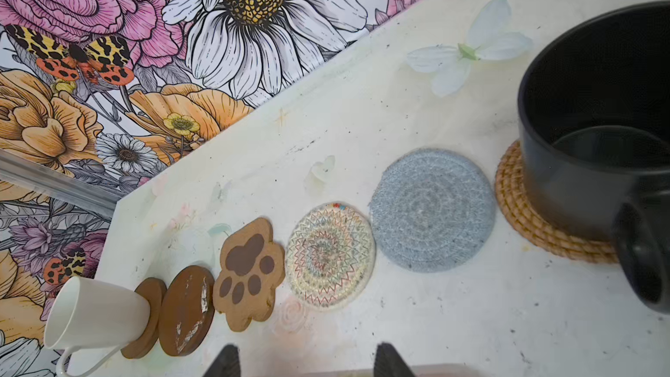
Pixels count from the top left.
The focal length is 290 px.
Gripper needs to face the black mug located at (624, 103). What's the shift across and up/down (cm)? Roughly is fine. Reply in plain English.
19 centimeters right and 5 centimeters up should do it.
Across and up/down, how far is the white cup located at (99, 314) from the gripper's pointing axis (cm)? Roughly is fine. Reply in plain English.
The alignment correction needed for the white cup located at (99, 314) in the tool frame is 26 centimeters left and 21 centimeters down.
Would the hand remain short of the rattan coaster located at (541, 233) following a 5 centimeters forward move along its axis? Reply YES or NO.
YES.
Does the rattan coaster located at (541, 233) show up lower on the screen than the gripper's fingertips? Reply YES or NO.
NO.
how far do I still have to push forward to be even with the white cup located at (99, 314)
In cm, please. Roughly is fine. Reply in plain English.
Approximately 21 centimeters.
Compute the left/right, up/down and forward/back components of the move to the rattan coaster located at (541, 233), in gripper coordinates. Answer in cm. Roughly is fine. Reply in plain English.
In the tool frame, the offset from the fingertips to the rattan coaster located at (541, 233) is 17 centimeters right, 3 centimeters down and 11 centimeters forward.
